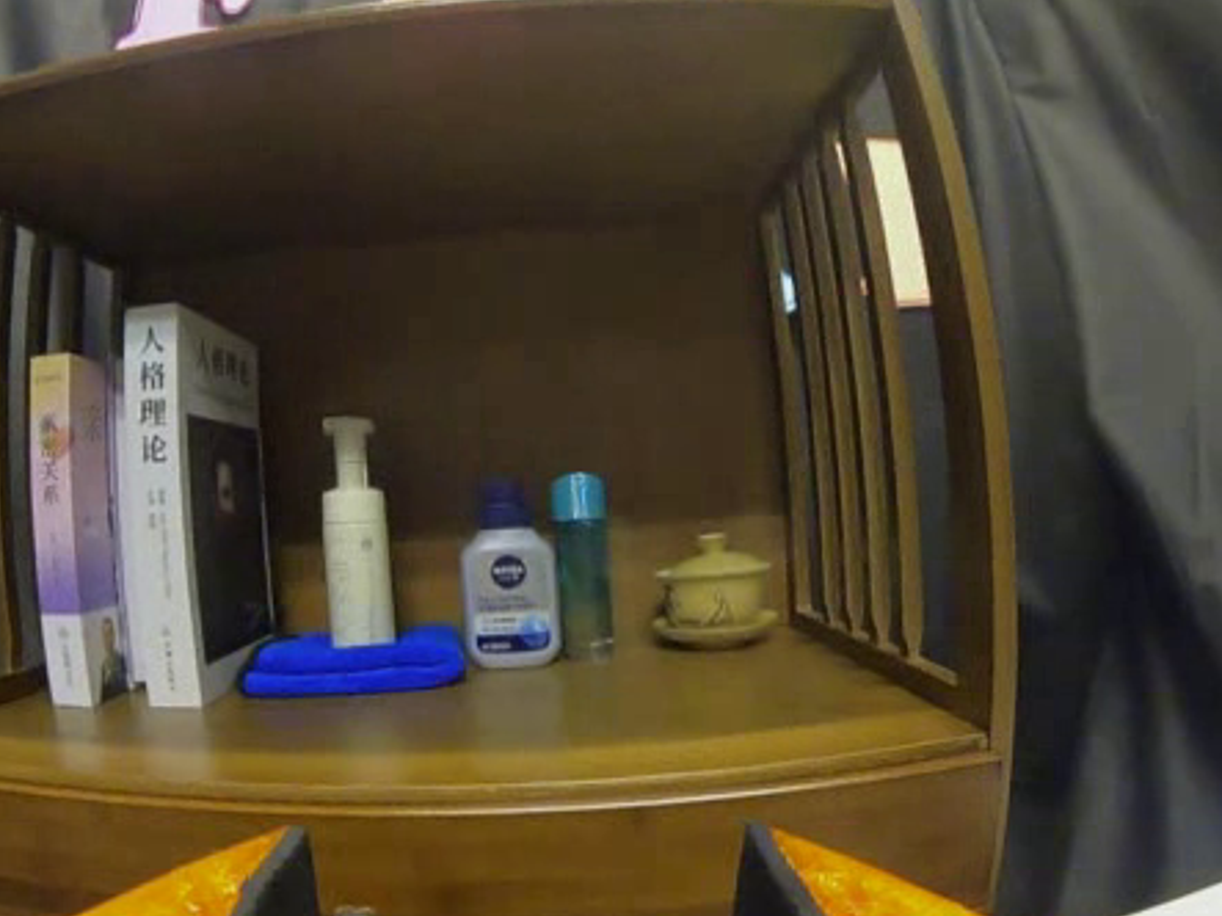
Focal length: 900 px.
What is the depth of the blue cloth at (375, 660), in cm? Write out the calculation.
Physical size ≈ 13.8 cm
Edges: (245, 671), (462, 653)
Apparent size = √((462 − 245)² + (671 − 653)²) = 218 px
Depth = focal length × physical size ÷ apparent size = 900 × 13.8 ÷ 218 = 57.0 cm
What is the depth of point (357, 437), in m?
0.621
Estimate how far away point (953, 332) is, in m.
0.355
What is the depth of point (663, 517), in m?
0.707
